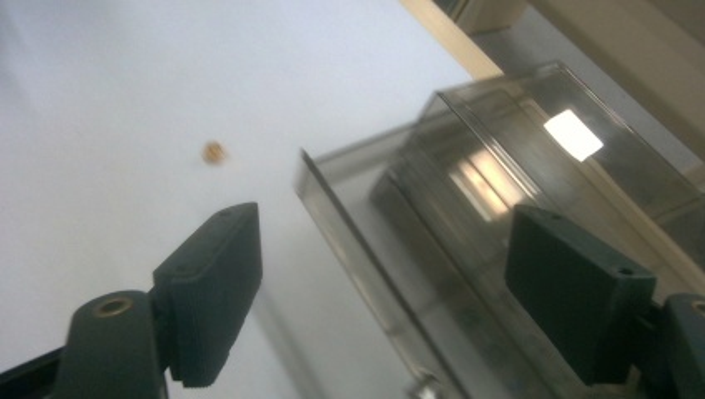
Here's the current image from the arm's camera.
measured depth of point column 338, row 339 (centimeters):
21
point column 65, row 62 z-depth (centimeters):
25
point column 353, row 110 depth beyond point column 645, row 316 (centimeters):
25
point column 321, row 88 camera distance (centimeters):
31
